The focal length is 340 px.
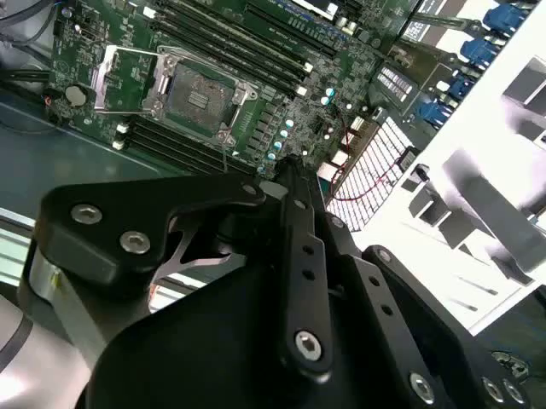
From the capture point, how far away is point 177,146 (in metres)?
0.364

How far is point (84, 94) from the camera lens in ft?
1.104

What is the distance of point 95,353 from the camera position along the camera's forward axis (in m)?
0.067

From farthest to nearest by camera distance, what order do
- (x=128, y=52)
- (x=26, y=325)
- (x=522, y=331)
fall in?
(x=522, y=331) → (x=26, y=325) → (x=128, y=52)

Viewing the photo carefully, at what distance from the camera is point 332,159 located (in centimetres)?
33.7

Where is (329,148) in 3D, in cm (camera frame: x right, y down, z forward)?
(6.1, -5.6, 35.6)

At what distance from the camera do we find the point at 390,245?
0.451m

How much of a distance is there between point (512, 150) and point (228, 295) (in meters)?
0.408

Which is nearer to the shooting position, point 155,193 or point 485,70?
point 155,193

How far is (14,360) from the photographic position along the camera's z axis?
1.203ft

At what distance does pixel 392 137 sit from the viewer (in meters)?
0.280

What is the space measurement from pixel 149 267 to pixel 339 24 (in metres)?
0.242

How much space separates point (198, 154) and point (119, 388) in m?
0.334

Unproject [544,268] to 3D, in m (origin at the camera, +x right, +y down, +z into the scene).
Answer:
(0.225, 0.055, 0.276)

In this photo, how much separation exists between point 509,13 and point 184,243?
222 mm

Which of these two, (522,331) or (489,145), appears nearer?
(489,145)

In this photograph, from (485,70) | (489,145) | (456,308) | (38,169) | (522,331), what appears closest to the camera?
(485,70)

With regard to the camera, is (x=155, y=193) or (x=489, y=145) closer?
(x=155, y=193)

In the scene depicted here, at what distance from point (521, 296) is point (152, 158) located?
54.8 centimetres

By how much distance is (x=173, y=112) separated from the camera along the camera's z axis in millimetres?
344

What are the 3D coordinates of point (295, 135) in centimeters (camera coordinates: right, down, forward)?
(2.5, -6.9, 35.6)

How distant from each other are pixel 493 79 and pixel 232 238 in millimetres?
165

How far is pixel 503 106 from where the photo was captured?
34.5 cm
